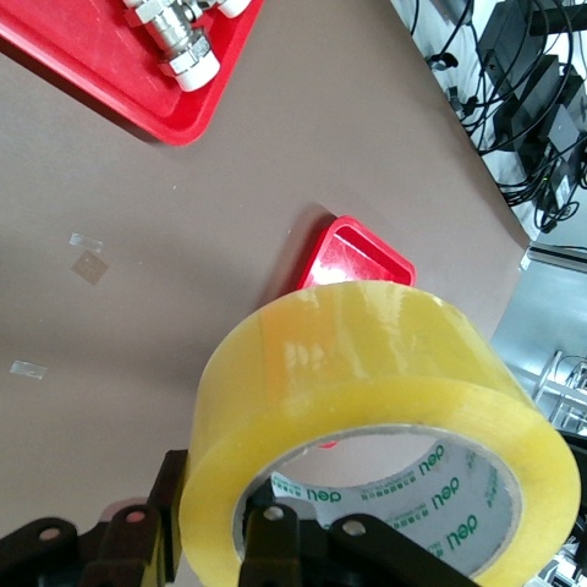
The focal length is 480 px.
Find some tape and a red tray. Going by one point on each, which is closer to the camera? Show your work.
Tape: pixel (374, 367), depth ≈ 11.1 cm
Red tray: pixel (84, 45), depth ≈ 38.9 cm
Comparison: 11.1 < 38.9
Closer: tape
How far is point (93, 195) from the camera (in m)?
0.441
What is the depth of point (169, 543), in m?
0.129
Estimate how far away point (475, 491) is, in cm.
15.6
